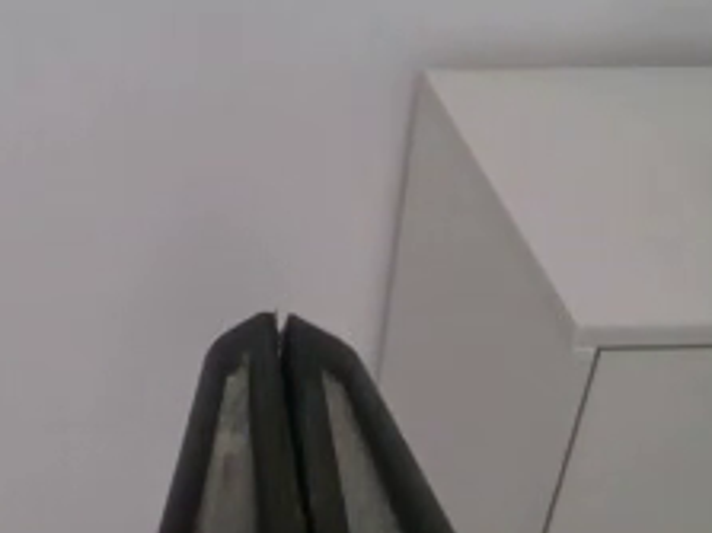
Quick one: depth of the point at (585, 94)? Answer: 57.2 cm.
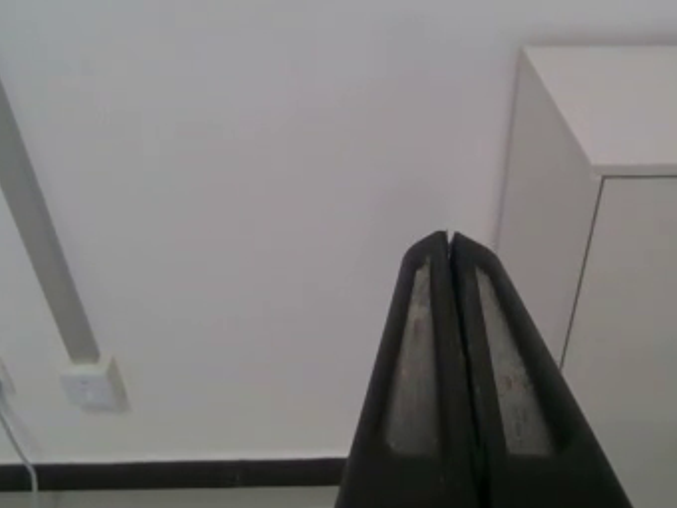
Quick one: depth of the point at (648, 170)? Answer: 42.2 cm.
